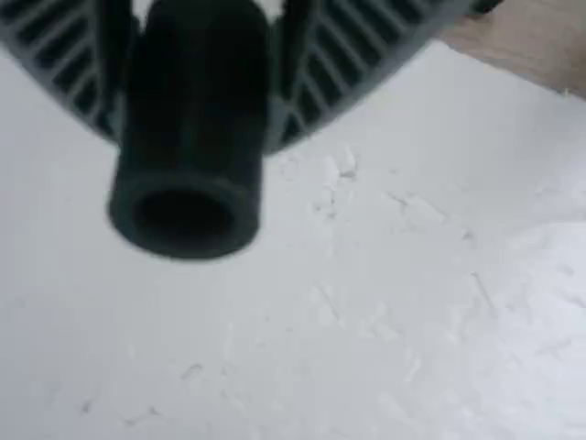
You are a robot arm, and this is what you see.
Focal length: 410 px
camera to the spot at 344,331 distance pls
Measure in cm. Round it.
26 centimetres
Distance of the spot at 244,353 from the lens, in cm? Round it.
26 centimetres
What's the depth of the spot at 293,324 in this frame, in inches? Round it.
10 inches
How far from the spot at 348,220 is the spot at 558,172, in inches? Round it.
5 inches
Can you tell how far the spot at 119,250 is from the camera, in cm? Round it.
25 centimetres
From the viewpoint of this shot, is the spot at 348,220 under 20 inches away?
yes
